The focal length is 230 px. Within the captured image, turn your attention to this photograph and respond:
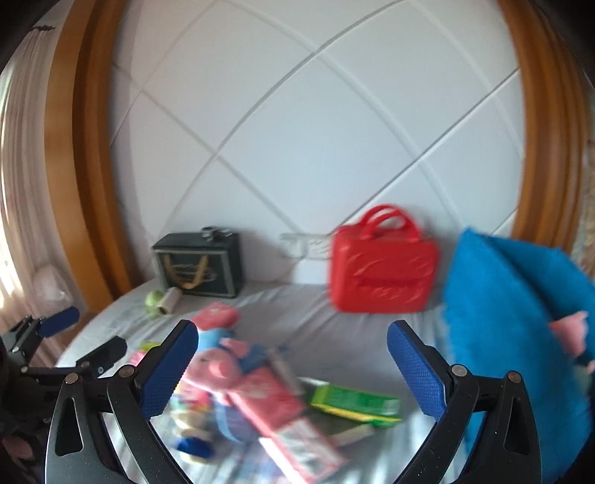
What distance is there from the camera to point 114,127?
569 millimetres

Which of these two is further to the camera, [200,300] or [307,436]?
[200,300]

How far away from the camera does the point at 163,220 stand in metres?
0.73

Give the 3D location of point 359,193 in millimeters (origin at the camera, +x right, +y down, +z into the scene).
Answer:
(190, -176, 630)

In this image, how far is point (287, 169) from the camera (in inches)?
24.51

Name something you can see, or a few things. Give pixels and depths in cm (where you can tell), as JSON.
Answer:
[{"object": "green packet", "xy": [353, 403], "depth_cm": 32.7}, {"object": "pig plush", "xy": [222, 363]}]

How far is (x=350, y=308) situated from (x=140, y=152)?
85.5cm

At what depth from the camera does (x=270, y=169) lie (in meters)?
0.63

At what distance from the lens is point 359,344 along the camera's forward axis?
51.4 centimetres

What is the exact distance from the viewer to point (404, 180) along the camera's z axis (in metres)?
0.59

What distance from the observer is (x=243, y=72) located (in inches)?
19.50

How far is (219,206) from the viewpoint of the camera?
2.257 ft

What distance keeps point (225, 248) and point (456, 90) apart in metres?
0.87

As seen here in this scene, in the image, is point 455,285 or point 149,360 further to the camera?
point 455,285

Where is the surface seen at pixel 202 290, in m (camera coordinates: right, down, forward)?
(-0.296, 0.119, 0.699)

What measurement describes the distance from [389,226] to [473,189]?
0.36m

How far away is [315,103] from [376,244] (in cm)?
41.0

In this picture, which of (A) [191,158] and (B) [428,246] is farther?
(A) [191,158]
